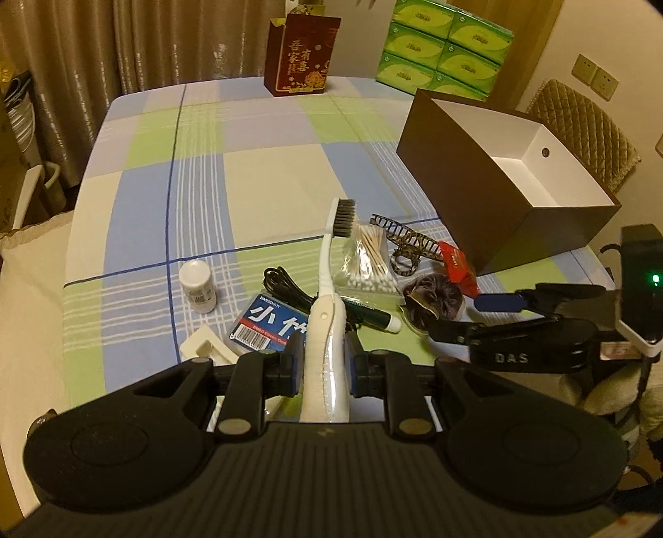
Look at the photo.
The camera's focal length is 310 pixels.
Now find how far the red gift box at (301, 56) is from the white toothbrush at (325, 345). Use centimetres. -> Best guess: 51.4 centimetres.
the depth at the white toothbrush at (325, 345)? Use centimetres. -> Estimated at 13.6 centimetres.
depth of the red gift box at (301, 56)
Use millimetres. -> The depth is 453 millimetres.
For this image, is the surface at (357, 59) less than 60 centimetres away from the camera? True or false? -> False.
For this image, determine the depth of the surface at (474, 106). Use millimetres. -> 407 millimetres, roughly.
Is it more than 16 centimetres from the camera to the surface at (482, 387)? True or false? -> False.
